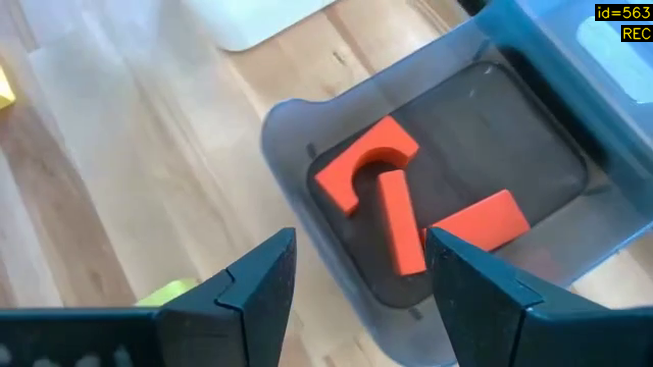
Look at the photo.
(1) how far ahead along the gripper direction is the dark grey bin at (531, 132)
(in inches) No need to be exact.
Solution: 5
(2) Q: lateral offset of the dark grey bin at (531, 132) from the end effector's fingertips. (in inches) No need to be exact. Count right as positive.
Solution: 5
